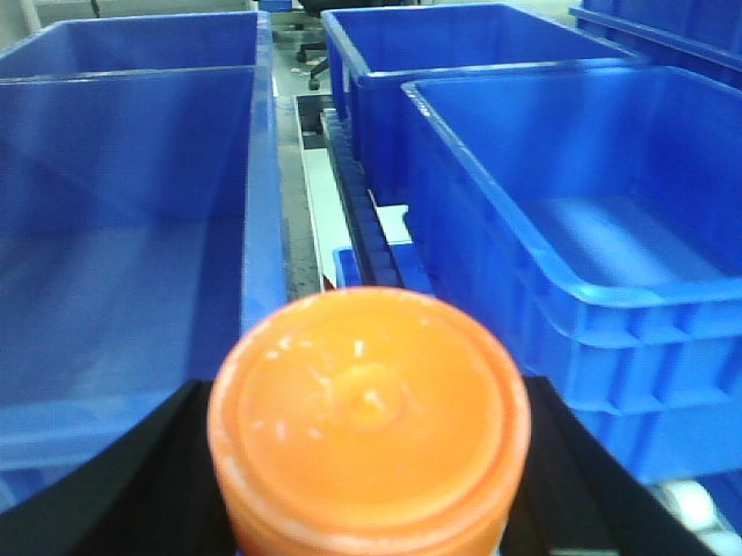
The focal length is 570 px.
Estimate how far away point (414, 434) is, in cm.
8.5
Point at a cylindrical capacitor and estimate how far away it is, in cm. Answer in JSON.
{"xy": [368, 417], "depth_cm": 8.7}
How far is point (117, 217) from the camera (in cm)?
63.7
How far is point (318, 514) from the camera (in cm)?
7.6
